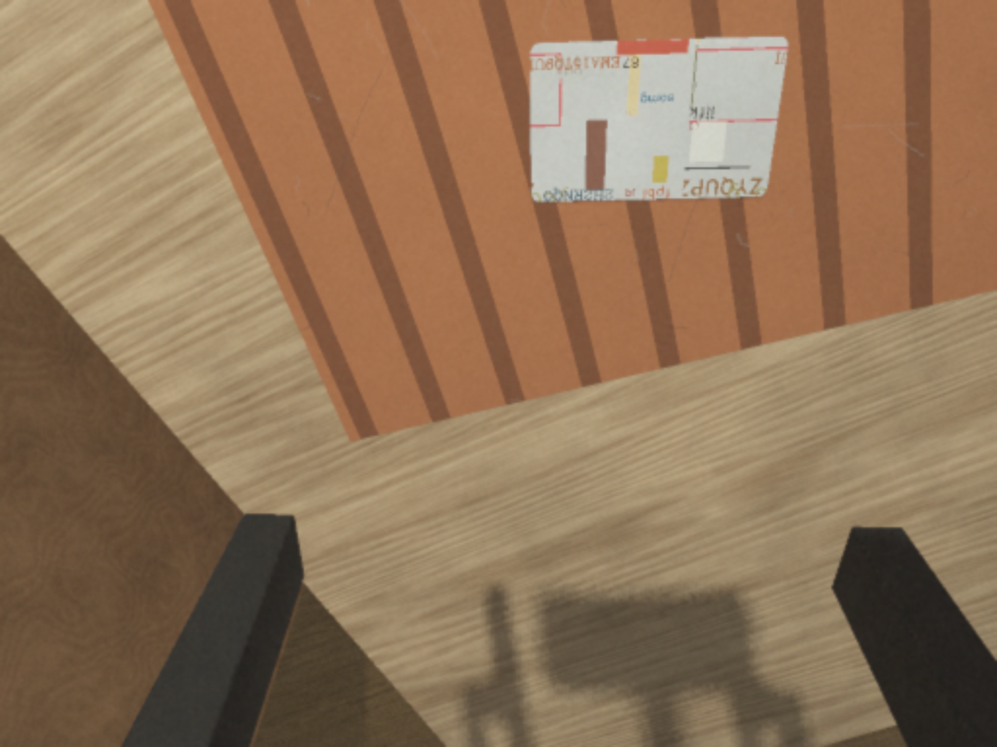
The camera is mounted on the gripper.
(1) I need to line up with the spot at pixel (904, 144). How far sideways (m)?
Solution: right by 0.130
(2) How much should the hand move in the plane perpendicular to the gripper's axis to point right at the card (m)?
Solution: right by 0.041, then up by 0.021
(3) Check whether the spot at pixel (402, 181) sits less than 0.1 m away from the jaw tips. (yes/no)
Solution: No.
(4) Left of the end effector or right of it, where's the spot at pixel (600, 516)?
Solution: right
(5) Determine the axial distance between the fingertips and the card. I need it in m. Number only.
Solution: 0.192
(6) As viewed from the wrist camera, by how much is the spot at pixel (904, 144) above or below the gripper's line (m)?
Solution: up by 0.012
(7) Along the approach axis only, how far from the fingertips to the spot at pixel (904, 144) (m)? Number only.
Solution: 0.193
